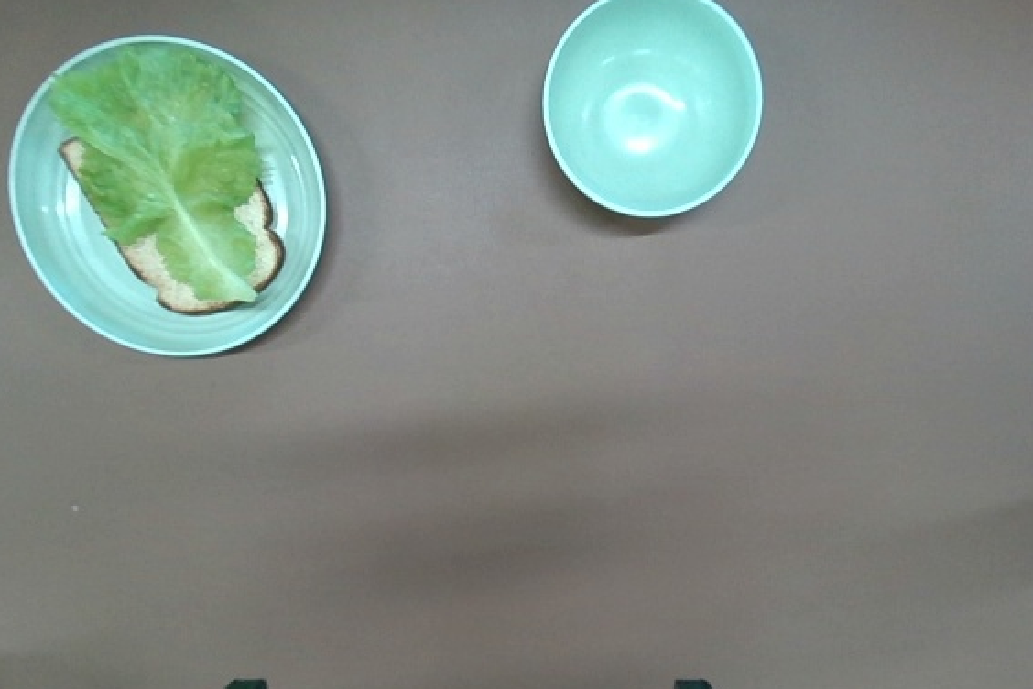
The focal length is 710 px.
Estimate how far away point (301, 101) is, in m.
0.470
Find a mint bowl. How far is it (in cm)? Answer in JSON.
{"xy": [652, 101], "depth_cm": 47.0}
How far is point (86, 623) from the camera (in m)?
0.531
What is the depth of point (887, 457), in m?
0.536
